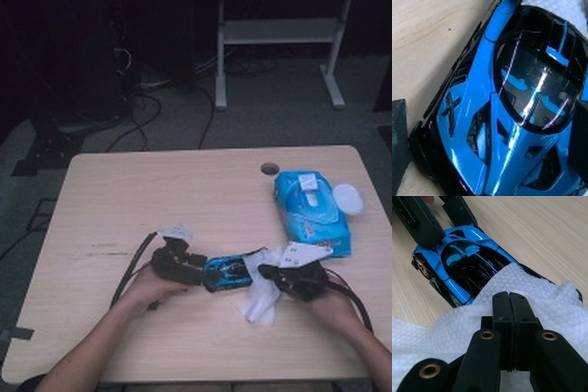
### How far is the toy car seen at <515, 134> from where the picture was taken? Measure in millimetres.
Approx. 106 mm.

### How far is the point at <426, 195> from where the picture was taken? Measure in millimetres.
Approx. 103 mm.

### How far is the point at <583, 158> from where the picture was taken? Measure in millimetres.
Approx. 91 mm.

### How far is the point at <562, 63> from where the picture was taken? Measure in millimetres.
Approx. 120 mm.

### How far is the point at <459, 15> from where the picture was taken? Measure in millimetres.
Approx. 165 mm.

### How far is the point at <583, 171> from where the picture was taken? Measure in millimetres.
Approx. 91 mm.

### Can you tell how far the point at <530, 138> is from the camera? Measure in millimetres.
Approx. 107 mm.

